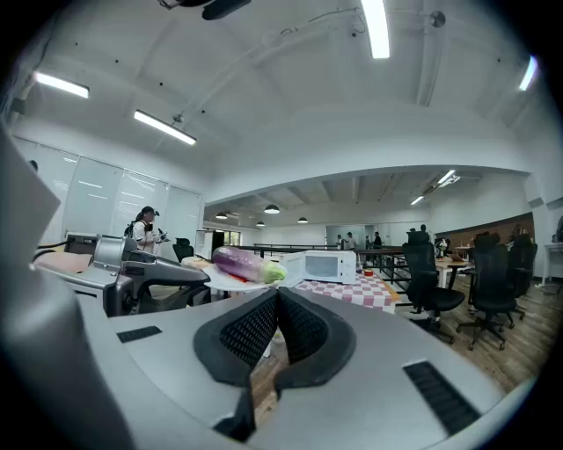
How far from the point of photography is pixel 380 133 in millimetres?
1582

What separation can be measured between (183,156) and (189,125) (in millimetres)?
918

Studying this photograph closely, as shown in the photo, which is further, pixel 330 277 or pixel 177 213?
pixel 177 213

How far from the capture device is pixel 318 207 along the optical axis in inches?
236.96

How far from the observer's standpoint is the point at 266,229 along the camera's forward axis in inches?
239.28

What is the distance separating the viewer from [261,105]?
2152mm

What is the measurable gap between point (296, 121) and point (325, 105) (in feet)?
2.262

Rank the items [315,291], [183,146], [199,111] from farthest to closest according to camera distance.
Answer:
[183,146], [199,111], [315,291]

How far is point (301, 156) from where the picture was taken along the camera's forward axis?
2.223 metres

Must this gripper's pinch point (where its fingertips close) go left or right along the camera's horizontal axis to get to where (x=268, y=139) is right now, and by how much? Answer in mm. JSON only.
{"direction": "left", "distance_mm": 253}

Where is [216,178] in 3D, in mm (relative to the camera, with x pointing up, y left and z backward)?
(1235, 1793, -3445)

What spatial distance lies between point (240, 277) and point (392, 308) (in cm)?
91.7

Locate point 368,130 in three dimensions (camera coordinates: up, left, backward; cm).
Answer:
(150.6, -143.1, -168.0)

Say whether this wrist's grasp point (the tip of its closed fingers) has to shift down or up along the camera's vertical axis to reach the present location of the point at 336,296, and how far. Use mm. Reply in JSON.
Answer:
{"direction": "down", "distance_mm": 405}

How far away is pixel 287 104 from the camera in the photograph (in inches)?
83.42

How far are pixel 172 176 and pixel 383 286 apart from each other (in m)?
4.227

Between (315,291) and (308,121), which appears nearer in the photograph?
(315,291)

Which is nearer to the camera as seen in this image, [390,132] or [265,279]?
[265,279]

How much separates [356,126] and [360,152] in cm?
55.9

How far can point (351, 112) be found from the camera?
71.29 inches

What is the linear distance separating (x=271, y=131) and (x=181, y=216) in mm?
2985

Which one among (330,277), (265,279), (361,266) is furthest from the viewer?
(361,266)

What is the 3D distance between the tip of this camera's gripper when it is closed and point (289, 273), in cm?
84.9

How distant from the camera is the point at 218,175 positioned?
11.264ft

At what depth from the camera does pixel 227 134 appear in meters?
2.823

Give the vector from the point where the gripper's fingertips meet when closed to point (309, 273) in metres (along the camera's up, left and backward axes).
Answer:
(-0.405, -0.263, -1.021)

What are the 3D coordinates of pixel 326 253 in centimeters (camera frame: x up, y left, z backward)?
(-25.5, -38.0, -104.1)
